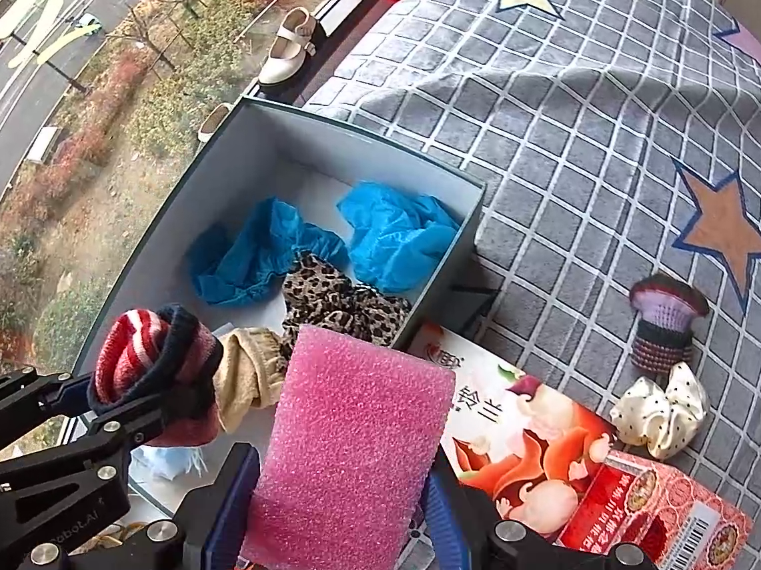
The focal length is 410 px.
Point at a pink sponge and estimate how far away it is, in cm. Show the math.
Location: (361, 415)
Edges: (270, 441), (422, 487)
Size in the image = √((422 - 270)² + (487 - 441)²) = 159 px
Physical size ≈ 4.2 cm
Depth = focal length × physical size / size in the image = 410 × 4.2 / 159 = 10.8 cm
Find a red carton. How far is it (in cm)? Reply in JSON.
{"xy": [642, 503], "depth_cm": 14.5}
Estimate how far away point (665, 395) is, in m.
0.223
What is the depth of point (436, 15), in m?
0.347
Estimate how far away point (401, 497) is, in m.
0.102
